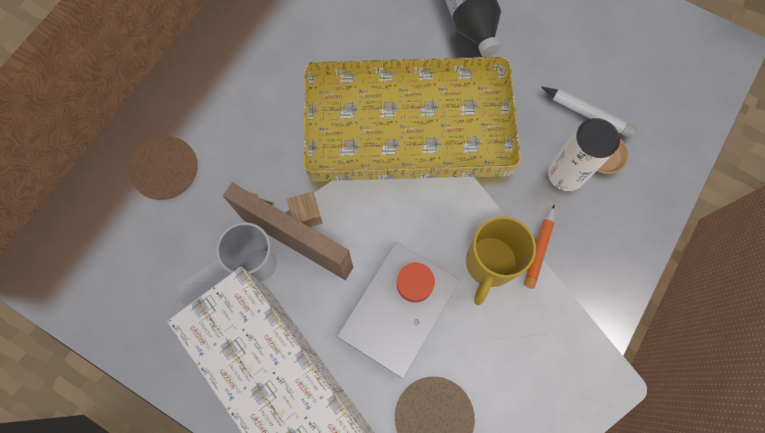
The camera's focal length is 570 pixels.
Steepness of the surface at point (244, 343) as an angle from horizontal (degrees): 0
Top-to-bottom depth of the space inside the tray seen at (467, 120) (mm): 35
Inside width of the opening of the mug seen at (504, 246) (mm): 71
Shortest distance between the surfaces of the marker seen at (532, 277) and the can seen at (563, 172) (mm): 27
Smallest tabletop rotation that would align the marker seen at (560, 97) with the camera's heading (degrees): 59
